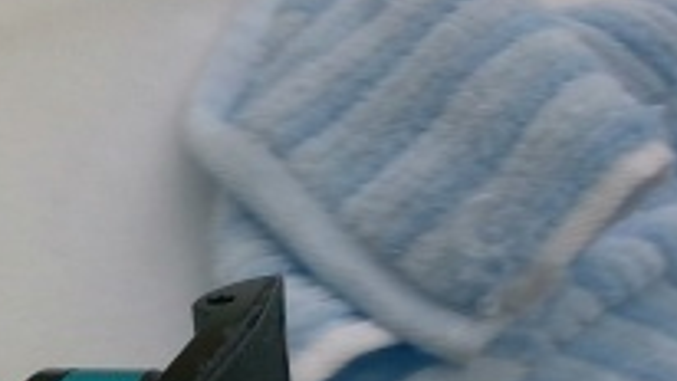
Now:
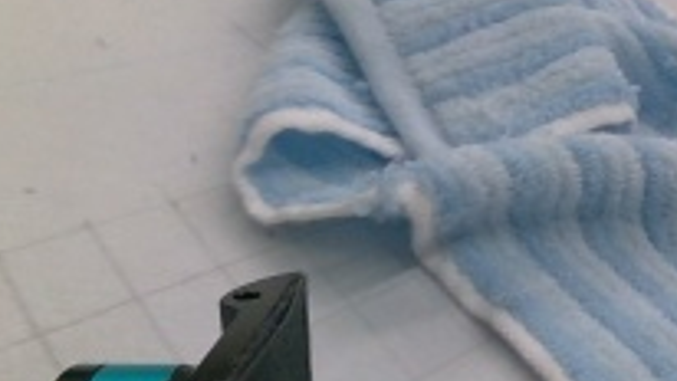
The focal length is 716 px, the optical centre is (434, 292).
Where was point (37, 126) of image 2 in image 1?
out of view
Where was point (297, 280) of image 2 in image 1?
on the gripper
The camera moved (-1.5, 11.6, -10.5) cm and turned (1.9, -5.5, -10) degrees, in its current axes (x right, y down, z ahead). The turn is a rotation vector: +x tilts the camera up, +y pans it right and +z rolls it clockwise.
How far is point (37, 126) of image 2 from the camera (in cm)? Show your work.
In image 1: out of view, so can't triangulate
Depth ≈ 17.7 cm
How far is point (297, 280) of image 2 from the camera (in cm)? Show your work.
In image 1: it moves with the camera, so can't triangulate
Depth ≈ 9.8 cm
